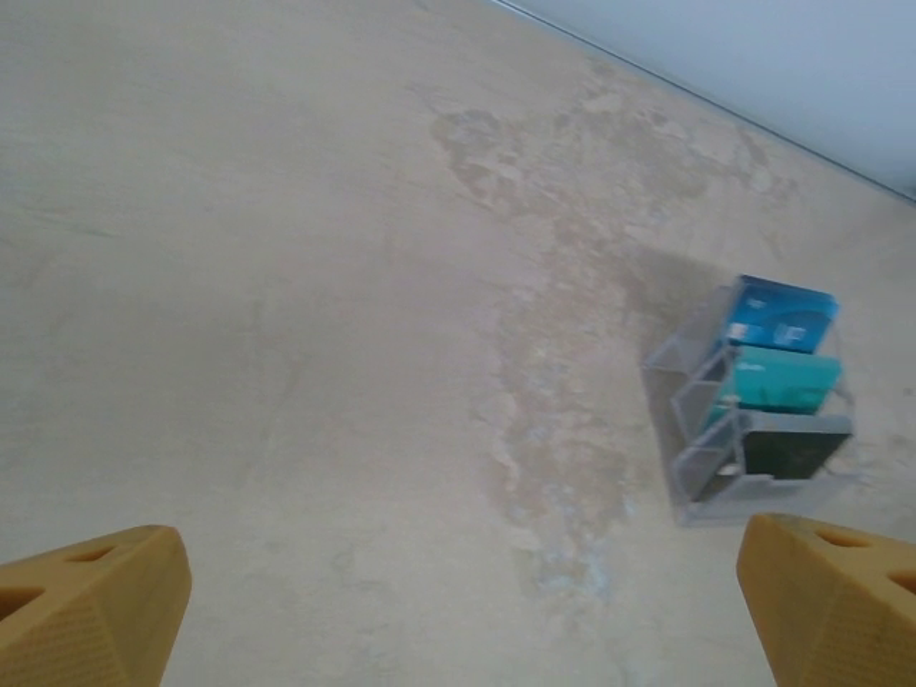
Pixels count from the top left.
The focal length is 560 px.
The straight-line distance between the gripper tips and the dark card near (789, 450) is 10.8 inches.
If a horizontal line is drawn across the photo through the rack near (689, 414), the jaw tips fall below it.
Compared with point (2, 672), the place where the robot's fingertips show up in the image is higher.
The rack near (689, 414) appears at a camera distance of 12.1 inches.
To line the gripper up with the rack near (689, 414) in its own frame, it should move 5.1 inches right and 3.9 inches down.
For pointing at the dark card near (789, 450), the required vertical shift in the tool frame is down.
